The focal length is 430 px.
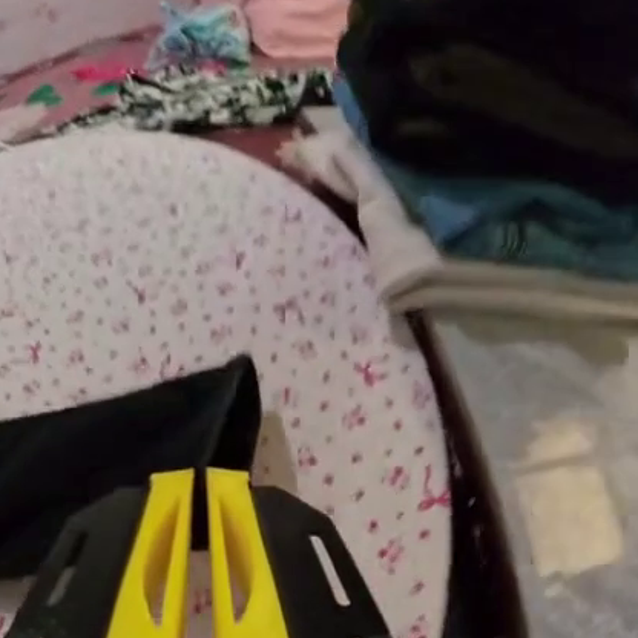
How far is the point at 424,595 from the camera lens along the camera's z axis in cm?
25.1

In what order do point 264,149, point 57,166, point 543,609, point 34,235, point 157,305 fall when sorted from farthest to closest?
point 264,149, point 57,166, point 34,235, point 157,305, point 543,609

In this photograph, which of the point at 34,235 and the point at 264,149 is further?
the point at 264,149

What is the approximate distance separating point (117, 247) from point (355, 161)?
28.2 centimetres

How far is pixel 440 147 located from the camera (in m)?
0.355

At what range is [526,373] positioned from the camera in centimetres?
35.7

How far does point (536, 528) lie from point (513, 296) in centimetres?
19.9

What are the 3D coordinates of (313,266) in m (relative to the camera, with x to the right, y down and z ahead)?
(-0.005, -0.055, 0.467)

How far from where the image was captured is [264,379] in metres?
0.361

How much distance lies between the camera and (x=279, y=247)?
19.13 inches

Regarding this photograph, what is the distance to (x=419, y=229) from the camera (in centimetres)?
38.0

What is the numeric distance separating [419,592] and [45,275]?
50.9 centimetres

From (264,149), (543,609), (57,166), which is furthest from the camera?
(264,149)

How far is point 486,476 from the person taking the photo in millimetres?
295

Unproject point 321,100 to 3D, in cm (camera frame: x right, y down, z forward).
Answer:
(3.0, -49.0, 95.8)

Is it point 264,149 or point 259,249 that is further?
point 264,149

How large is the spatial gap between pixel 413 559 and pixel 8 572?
30.4 cm

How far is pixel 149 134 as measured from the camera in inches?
28.47

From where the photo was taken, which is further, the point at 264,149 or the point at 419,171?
the point at 264,149

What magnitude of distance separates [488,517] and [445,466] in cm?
5.1

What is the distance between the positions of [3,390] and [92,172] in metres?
0.427

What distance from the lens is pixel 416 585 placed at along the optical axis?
10.07 inches

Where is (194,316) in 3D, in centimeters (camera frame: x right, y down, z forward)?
(-11.8, -0.5, 40.8)
